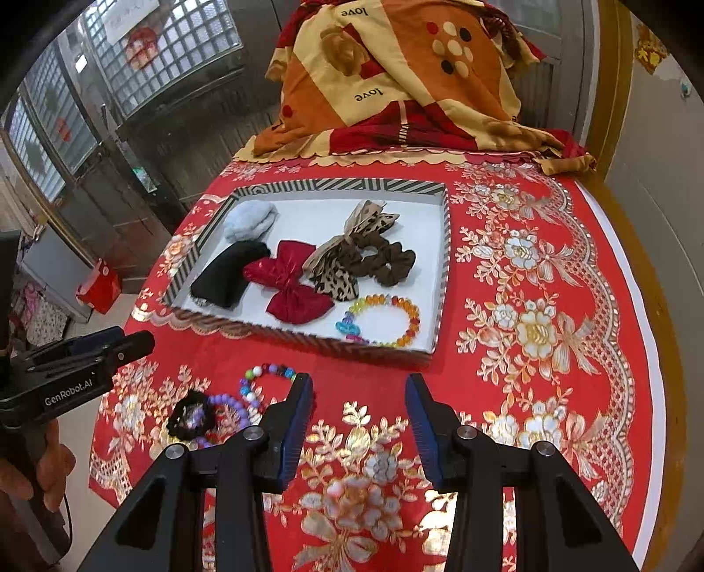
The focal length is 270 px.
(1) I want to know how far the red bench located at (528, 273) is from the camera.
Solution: That's 26cm.
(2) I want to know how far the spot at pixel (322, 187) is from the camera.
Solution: That's 36cm.
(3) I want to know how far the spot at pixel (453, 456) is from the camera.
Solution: That's 7cm.
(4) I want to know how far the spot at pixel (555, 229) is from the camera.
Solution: That's 29cm.
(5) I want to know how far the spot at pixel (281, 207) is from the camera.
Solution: That's 38cm.
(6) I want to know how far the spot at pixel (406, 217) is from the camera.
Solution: That's 33cm.
